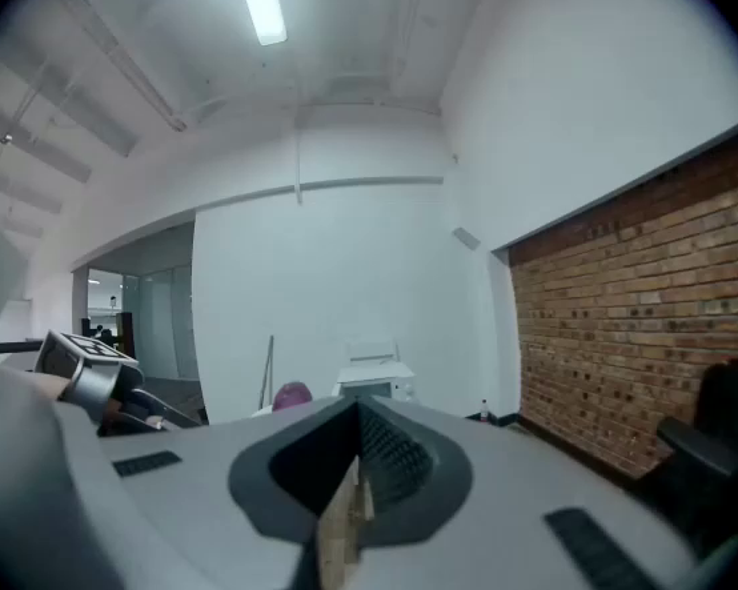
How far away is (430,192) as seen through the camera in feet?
5.212

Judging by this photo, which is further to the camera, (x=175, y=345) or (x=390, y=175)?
(x=175, y=345)

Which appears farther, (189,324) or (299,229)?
(189,324)

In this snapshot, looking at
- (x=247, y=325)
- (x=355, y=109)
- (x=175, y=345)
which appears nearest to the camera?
(x=247, y=325)

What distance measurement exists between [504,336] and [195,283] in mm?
2561

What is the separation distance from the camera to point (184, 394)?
5.359 ft

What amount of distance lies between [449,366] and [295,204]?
180.3 centimetres

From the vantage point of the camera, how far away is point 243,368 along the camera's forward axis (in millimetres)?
1379

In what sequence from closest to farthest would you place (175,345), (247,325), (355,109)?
(247,325), (355,109), (175,345)

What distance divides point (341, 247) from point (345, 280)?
0.261m

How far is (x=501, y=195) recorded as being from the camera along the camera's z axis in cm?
116.0

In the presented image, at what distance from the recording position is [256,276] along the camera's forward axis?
144.5 cm

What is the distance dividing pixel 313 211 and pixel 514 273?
1639 millimetres

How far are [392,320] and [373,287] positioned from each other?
28.3cm

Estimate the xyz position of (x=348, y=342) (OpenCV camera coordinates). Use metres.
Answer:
(-0.150, 0.353, 1.446)

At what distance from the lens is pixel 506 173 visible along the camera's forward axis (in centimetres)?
106.0

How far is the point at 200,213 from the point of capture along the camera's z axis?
1.453m

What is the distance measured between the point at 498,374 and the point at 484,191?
139.2 centimetres

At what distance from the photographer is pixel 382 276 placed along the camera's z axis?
150.2 centimetres

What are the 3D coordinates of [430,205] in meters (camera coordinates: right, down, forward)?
(0.525, -0.749, 1.577)

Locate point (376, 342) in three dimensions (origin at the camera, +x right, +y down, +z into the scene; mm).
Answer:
(54, 346, 1428)

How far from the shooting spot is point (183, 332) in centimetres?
178.0
